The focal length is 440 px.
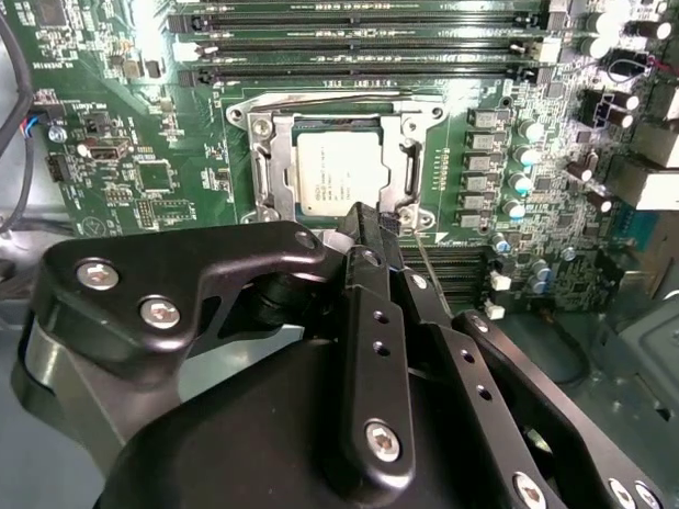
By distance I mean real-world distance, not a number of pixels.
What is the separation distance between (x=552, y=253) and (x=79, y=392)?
23.9 cm

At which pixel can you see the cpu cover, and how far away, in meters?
(270,158), 0.209 meters

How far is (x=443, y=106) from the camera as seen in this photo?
20.2 cm

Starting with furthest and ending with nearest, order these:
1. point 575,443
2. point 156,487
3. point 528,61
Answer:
point 528,61 → point 575,443 → point 156,487

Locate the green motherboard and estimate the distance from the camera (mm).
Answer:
(151, 158), 214 mm

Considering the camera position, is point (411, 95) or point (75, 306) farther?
point (411, 95)

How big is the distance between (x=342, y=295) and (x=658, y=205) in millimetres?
174

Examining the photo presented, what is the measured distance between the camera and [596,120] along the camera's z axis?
197mm

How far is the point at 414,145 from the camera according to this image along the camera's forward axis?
0.687 feet

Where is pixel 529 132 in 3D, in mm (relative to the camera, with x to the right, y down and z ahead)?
(88, -57, 201)

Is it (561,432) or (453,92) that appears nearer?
(561,432)

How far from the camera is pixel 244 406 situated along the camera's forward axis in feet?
0.22

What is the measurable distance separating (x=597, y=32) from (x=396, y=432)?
0.19m

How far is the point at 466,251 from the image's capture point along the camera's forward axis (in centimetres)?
23.9

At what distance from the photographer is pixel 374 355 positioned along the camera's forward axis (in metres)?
0.08

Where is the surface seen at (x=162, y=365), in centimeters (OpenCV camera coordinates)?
(-2.8, 1.8, 6.9)

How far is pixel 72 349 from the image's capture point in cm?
6.9

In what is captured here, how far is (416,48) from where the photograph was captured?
18.8cm

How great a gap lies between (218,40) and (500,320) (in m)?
0.21

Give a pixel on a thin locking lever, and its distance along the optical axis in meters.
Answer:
(426, 257), 0.239 meters
